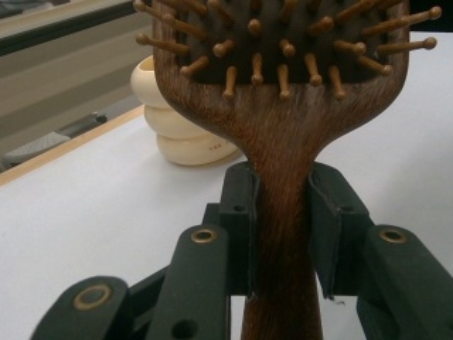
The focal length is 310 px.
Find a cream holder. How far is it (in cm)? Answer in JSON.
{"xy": [190, 146], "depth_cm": 29.5}
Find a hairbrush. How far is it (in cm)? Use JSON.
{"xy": [281, 71], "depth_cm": 7.4}
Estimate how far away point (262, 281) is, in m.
0.081
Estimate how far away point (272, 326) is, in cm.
8.4
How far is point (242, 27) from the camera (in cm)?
7.5
